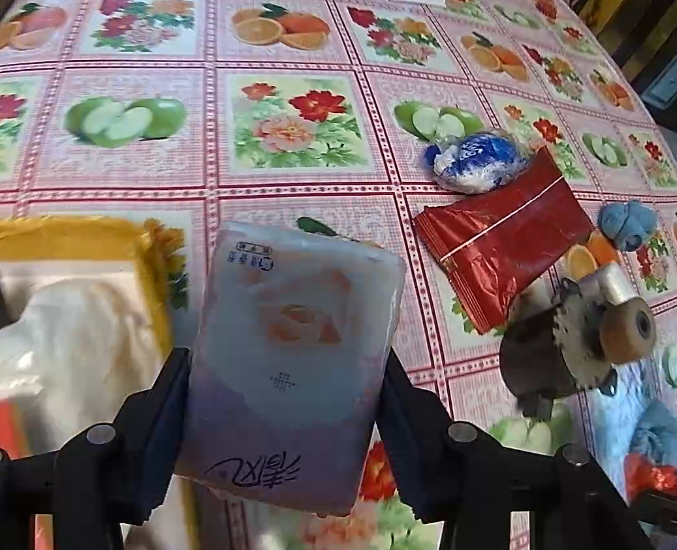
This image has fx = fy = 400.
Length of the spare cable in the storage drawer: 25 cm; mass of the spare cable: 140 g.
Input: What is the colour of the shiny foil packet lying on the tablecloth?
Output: The foil packet is red.
Input: Seen from the camera, which is farther off, the pink tissue pack at pixel 294,359 or the spot at pixel 83,63?
Output: the spot at pixel 83,63
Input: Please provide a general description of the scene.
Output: A dark two-fingered gripper is positioned around a pale plastic-wrapped pack above a table covered with a fruit and flower patterned cloth. To the right lie a shiny packet, a scrunched plastic ball, a dark metallic device with a round top and some small crumpled blue items. A yellow-edged container holding a pale plastic-wrapped item is on the left.
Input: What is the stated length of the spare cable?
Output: 25 cm
Input: How far back from the lens is the point at pixel 575,346?
Output: approximately 0.198 m
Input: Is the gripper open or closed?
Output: The gripper is open, with its fingers spread to either side of the pack.
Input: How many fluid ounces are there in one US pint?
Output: There are 16 US fluid ounces in one US pint.
